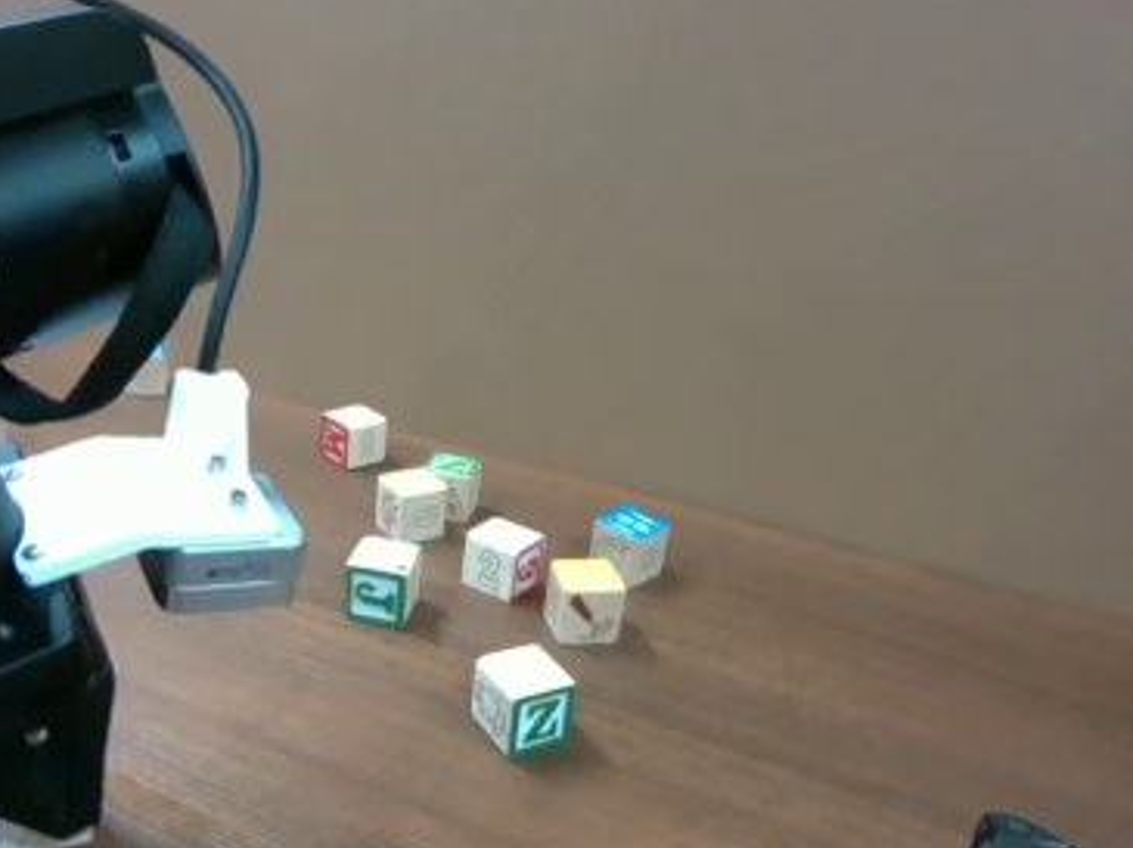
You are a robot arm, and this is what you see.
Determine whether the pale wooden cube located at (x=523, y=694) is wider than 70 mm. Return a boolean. false
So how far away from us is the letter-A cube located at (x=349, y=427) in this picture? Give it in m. 0.628 m
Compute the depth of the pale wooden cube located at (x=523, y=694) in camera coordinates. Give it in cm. 39.0 cm
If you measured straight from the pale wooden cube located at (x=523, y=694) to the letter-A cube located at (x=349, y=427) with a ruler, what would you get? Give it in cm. 28.3 cm
